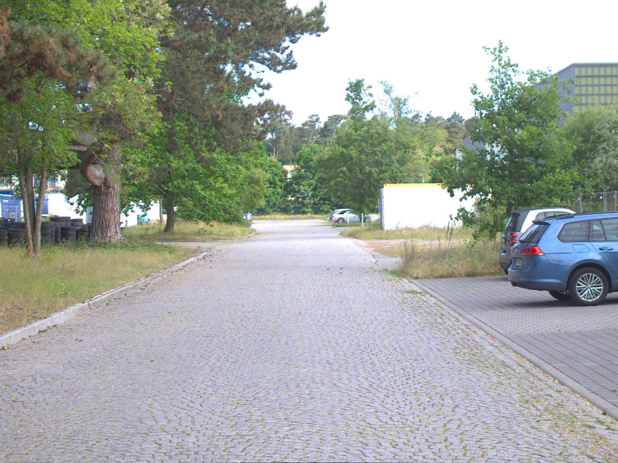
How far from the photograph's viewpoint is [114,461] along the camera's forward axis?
8269 millimetres

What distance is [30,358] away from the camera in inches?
580

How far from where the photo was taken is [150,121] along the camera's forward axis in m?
33.8

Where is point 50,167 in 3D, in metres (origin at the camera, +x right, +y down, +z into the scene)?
(-6.17, -1.52, 31.52)

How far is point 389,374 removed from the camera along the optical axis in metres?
12.8

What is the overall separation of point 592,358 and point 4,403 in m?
6.66

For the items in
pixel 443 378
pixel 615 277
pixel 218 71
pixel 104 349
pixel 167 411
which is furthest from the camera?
pixel 218 71

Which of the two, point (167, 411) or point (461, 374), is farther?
point (461, 374)

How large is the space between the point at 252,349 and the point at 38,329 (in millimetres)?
3831

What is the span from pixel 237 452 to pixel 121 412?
6.89 ft

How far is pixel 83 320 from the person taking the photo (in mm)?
20433

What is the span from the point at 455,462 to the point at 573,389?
4420 millimetres

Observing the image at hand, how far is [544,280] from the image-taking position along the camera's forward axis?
21.2 metres

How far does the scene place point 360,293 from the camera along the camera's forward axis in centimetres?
2605

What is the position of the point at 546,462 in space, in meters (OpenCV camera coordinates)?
(1.51, 1.45, 8.40)

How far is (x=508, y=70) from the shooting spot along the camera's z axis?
32360 millimetres

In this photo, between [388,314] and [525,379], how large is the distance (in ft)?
24.5

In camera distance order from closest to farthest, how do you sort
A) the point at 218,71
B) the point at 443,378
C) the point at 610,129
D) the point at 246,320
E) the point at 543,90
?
the point at 443,378 → the point at 246,320 → the point at 543,90 → the point at 218,71 → the point at 610,129

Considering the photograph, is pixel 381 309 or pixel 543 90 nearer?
pixel 381 309

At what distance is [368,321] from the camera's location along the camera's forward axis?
18.9 meters

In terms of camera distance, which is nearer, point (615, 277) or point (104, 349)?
point (104, 349)

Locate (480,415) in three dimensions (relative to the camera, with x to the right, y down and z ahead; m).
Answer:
(1.33, 1.42, 10.29)

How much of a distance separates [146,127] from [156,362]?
21144 millimetres
